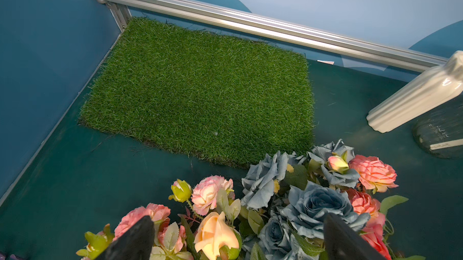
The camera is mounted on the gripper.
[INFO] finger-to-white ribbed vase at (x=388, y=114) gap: 16.3 inches.
